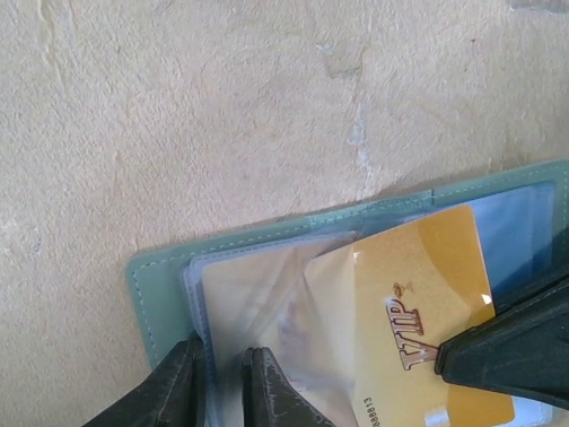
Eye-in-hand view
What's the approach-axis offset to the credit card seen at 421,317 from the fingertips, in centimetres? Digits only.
1.5
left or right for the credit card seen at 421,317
right
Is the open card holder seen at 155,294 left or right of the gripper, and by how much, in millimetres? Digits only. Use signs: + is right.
-22
